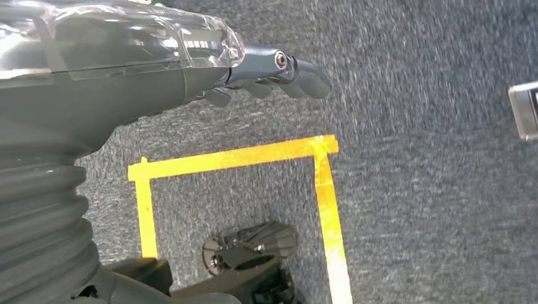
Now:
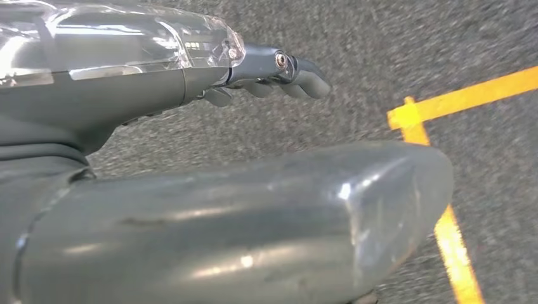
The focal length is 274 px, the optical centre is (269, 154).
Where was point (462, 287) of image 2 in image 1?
out of view
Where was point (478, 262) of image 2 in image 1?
out of view
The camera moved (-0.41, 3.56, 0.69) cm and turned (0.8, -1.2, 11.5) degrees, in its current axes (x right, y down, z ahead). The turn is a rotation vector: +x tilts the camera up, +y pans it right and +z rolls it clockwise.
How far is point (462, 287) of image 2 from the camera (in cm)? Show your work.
In image 1: out of view, so can't triangulate
Depth by eye ≈ 51.6 cm
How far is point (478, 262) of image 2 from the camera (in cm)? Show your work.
In image 1: out of view, so can't triangulate
Depth by eye ≈ 52.0 cm
